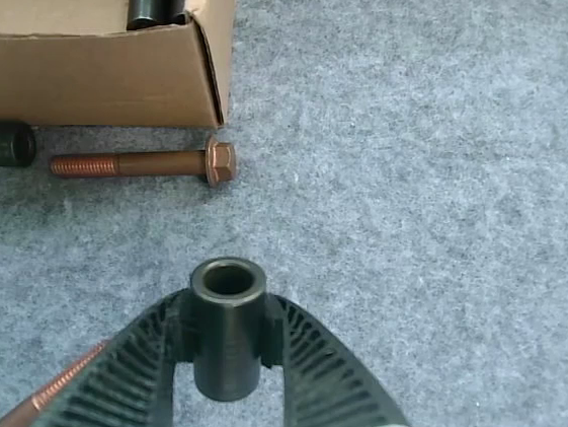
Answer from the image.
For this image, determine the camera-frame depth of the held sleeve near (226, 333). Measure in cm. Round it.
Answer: 11 cm
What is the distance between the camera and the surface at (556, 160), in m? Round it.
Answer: 0.19 m
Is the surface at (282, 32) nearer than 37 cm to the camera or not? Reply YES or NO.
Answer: YES
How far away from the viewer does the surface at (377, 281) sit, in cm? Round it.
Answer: 18 cm
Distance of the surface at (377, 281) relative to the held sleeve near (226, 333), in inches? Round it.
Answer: 3 in
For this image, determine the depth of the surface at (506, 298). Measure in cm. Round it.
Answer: 17 cm
